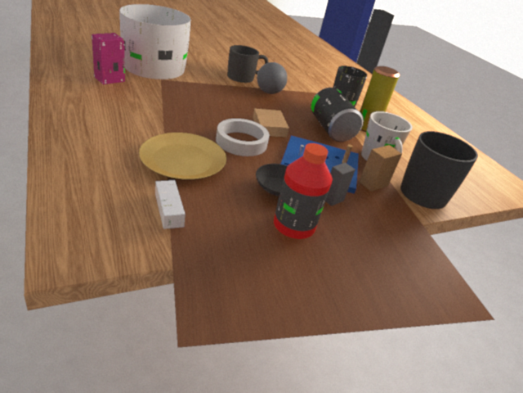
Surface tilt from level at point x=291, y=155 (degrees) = 0
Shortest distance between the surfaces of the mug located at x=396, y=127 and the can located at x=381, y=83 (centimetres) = 6.1
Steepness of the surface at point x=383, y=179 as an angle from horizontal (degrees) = 90
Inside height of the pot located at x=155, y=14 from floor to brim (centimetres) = 11.6
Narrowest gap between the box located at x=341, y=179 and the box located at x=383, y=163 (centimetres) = 6.9
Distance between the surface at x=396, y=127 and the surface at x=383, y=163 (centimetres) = 16.2
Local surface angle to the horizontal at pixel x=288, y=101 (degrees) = 0
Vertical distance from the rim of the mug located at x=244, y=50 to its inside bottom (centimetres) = 6.5
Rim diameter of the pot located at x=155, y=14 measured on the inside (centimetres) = 15.0
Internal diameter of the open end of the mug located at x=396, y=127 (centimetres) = 7.3
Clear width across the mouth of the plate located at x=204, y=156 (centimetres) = 14.0
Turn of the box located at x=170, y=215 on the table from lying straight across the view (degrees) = 70
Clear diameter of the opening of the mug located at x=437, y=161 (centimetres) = 9.1
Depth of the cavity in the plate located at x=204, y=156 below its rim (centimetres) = 1.0
